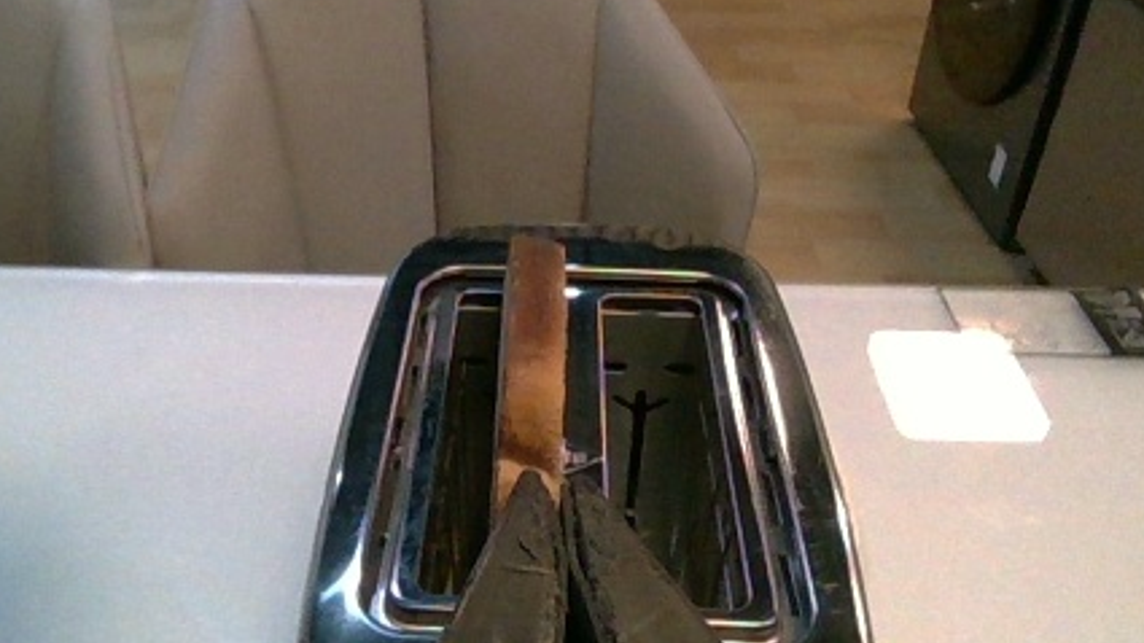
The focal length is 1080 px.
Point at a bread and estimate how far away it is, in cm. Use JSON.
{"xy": [534, 356], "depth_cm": 31.3}
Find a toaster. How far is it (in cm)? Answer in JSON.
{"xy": [386, 606], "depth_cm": 28.3}
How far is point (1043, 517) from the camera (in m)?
0.563
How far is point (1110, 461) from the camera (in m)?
0.599
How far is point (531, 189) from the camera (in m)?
0.937
